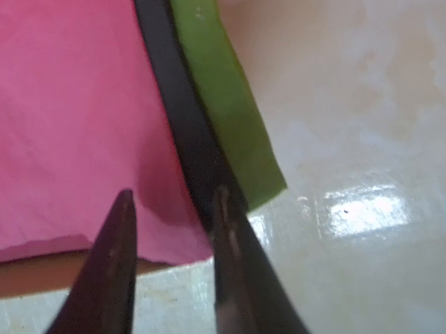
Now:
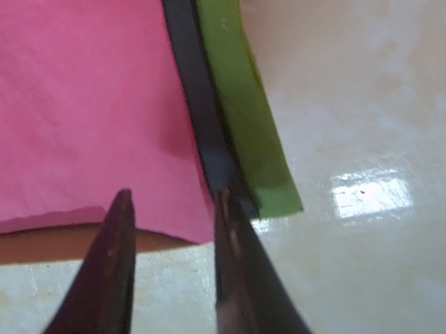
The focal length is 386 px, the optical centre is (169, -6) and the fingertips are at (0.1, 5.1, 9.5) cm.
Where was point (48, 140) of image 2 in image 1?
[23, 160]
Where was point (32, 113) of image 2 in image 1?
[4, 132]
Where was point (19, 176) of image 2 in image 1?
out of view
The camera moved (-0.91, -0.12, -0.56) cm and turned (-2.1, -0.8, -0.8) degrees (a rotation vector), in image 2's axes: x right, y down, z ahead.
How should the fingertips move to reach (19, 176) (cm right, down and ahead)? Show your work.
In image 1: out of view, so can't triangulate
Depth by eye ≈ 13.5 cm
Right of the camera ≈ -5.2 cm
Down from the camera ≈ 6.0 cm
From the fingertips = (right, down, depth) - fingertips = (-5.2, 6.0, 13.5) - (0.1, 5.1, 9.5) = (-5.3, 0.9, 4.0) cm
Between the fingers? no
